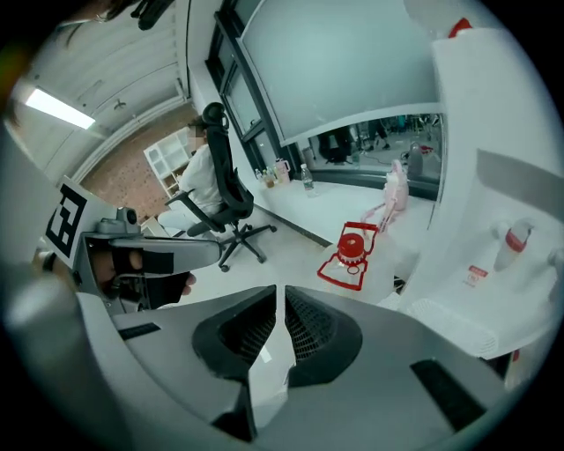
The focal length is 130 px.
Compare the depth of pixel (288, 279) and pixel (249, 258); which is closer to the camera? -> Pixel (288, 279)
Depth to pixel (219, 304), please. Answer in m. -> 0.072 m
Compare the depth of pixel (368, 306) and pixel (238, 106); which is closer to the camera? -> Pixel (368, 306)
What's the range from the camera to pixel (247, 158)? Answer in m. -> 1.968 m
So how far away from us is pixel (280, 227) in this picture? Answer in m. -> 1.412 m
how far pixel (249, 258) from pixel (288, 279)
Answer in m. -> 0.478 m
